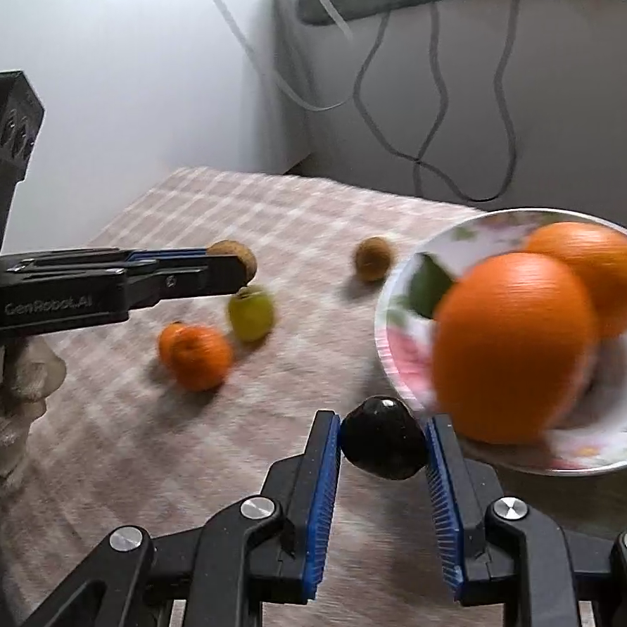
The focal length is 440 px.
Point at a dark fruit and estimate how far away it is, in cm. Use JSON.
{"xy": [380, 435], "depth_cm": 11.5}
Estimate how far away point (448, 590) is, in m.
0.151
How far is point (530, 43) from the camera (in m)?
0.433
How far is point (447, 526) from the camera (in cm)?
7.7
